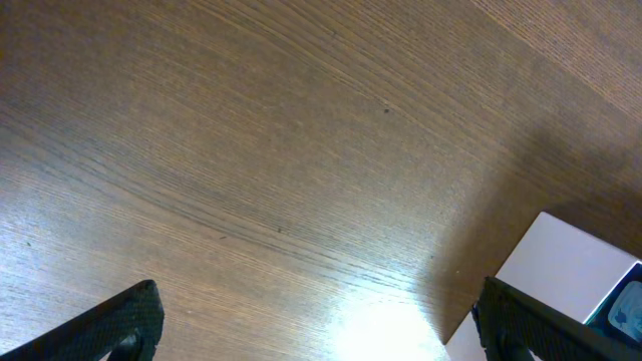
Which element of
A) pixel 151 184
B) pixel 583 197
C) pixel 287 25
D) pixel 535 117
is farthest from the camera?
pixel 583 197

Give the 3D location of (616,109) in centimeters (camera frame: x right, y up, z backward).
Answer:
(28.3, 6.9, -31.1)

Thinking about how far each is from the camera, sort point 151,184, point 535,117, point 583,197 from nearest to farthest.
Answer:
point 151,184 < point 535,117 < point 583,197

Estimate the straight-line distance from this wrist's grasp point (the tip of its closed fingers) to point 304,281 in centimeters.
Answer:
23.4

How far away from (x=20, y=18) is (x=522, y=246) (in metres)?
0.459

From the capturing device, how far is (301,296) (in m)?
0.325

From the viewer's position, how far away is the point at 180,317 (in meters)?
0.312

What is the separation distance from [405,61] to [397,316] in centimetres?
25.9

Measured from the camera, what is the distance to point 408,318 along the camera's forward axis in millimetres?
354

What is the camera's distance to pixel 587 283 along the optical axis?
26.3cm

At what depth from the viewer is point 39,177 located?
25.5 centimetres

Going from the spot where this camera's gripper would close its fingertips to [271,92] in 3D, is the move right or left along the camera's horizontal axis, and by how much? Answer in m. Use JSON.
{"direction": "left", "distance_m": 0.040}

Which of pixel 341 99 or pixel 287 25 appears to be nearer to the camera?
pixel 287 25

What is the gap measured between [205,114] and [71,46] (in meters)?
0.101

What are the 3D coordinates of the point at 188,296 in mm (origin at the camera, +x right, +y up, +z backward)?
(-127, -109, -306)

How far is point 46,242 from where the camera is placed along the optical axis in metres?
0.271

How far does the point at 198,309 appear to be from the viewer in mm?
312

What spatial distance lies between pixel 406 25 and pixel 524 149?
16.5cm

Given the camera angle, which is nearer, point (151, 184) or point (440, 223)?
point (151, 184)

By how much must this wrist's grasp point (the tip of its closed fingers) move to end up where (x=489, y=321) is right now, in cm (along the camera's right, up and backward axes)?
(4.7, -0.5, 0.6)

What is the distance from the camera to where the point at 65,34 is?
0.748 feet

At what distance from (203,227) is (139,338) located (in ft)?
0.695

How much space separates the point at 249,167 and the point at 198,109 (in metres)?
0.061

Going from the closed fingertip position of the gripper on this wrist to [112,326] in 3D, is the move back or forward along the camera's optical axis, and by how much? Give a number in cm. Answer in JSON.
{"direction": "back", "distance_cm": 2.2}

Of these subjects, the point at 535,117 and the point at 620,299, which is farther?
the point at 620,299

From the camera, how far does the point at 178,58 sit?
24.3 centimetres

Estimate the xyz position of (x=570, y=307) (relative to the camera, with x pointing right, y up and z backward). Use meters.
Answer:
(0.205, -0.104, -0.267)
